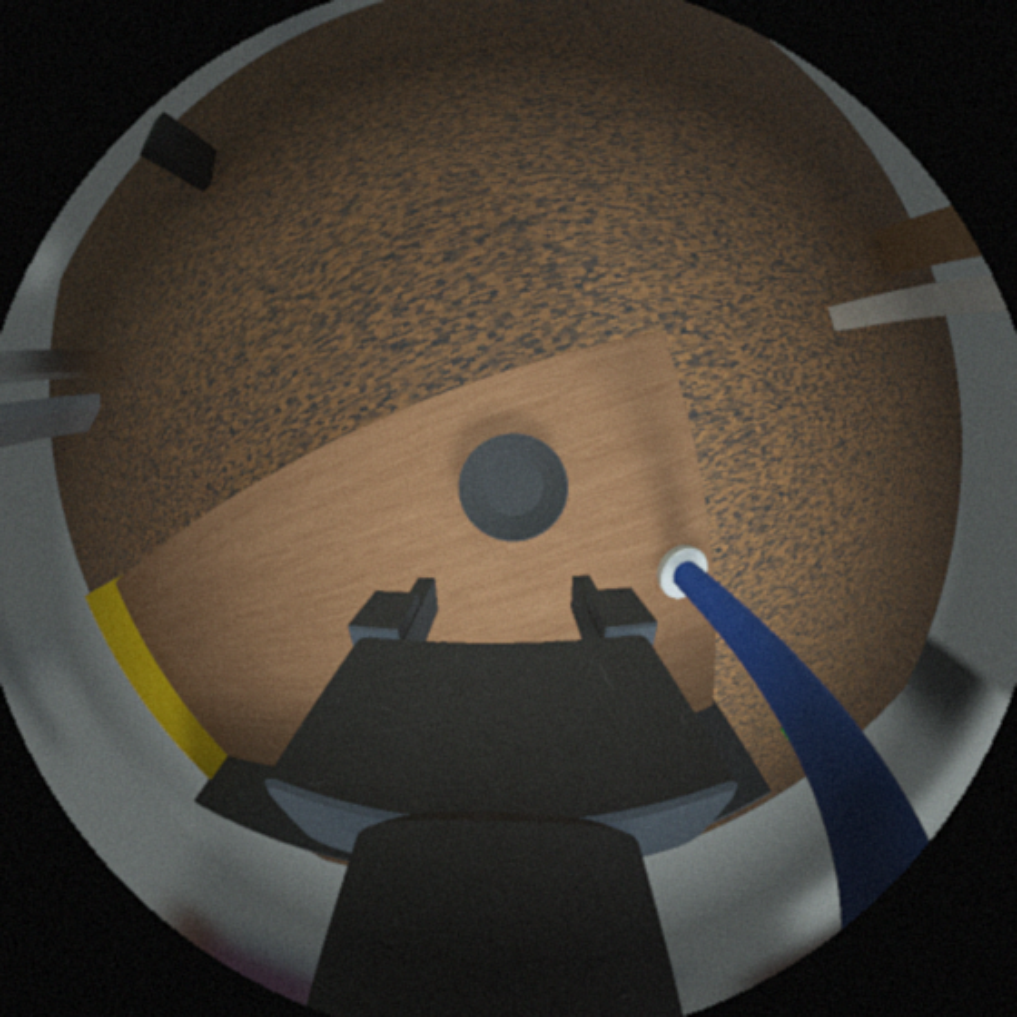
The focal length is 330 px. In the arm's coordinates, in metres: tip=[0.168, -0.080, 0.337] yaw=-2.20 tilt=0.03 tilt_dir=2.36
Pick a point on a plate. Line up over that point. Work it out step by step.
Plate: pixel (513, 487)
Spot straight below the gripper: (507, 483)
Offset right in the picture ≈ 0.008 m
Offset up in the picture ≈ -0.007 m
Picture right, in the arm's axes = (cos(yaw), sin(yaw)) = (cos(-2.20), sin(-2.20)) = (-0.589, -0.808)
Picture up, in the arm's axes = (-sin(yaw), cos(yaw)) = (0.808, -0.589)
Move = offset right × picture right + offset up × picture up = 0.008 × (-0.589, -0.808) + (-0.007) × (0.808, -0.589) = (-0.010, -0.002) m
New position = tip + move = (0.168, -0.080) + (-0.010, -0.002) = (0.158, -0.082) m
Length of the move = √((-0.010)² + (-0.002)²) = 0.010 m
Lined up to begin with (within 0.02 m)? 0.010 < 0.02, so yes
